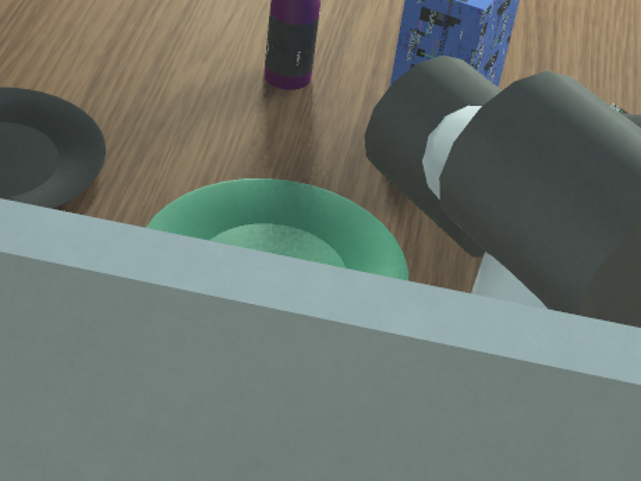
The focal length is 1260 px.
Which is farther out, the bottle at (293,27) or the surface at (148,399)? the bottle at (293,27)
So how far away from us is the surface at (298,3) in this picture? Give it in cm. 118.3 cm
Which object has the greater depth, the surface at (208,64) or the surface at (463,53)? the surface at (208,64)
Give an estimate of the distance between the bottle at (293,27) and the surface at (208,64). Give it in cm. 11.2 cm
Which is the more faraway one, the surface at (514,293) or the surface at (417,214)? the surface at (417,214)
